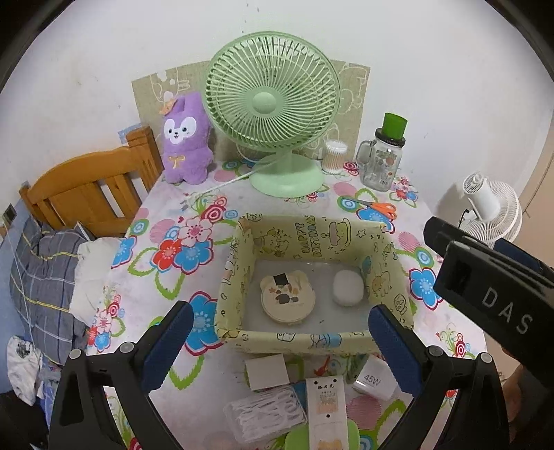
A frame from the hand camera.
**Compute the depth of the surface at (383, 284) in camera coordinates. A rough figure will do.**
around 24cm

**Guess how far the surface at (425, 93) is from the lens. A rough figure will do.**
around 37cm

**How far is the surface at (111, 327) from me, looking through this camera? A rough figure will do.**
around 25cm

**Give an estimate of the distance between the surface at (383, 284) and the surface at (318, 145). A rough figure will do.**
around 43cm

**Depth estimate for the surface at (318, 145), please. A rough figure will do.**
around 52cm

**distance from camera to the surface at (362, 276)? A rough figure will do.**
around 31cm

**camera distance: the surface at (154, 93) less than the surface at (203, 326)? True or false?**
false

